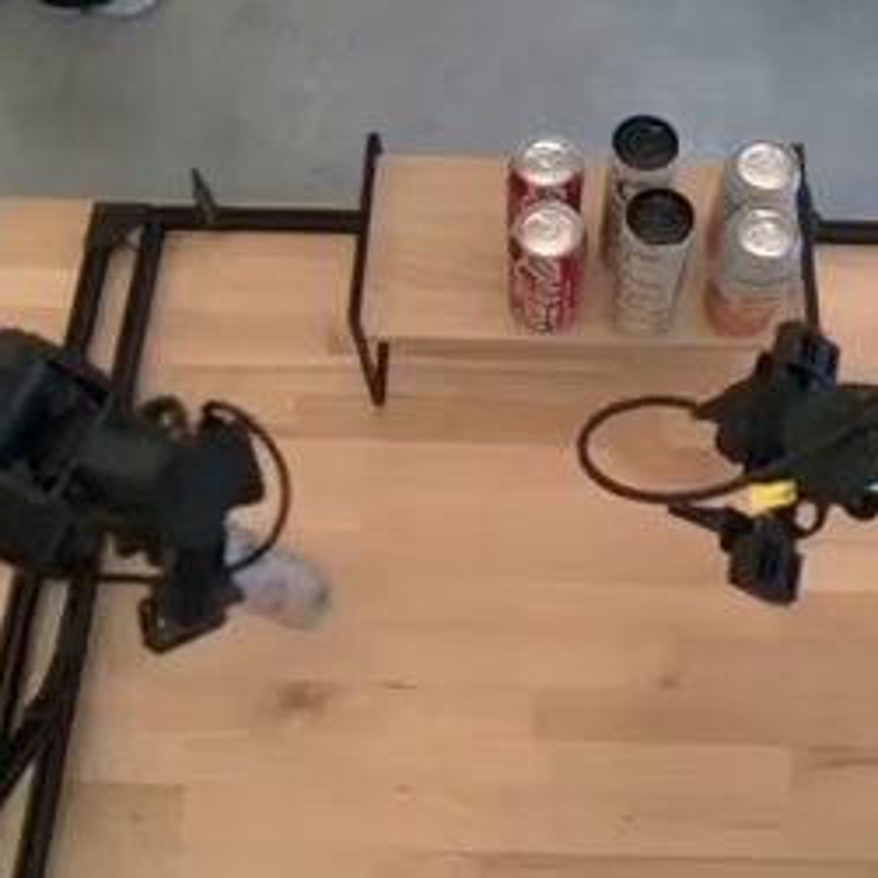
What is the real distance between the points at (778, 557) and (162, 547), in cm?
39.5
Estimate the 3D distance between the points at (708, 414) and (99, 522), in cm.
40.6
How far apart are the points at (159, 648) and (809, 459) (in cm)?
41.5
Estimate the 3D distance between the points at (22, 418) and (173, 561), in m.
0.163
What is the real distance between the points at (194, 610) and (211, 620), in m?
0.013
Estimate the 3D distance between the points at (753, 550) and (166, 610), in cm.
36.8
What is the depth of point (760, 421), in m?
0.652
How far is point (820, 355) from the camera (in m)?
0.728
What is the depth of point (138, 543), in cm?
71.9
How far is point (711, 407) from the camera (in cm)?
77.5
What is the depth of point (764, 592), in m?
0.678
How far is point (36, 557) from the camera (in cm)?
92.3
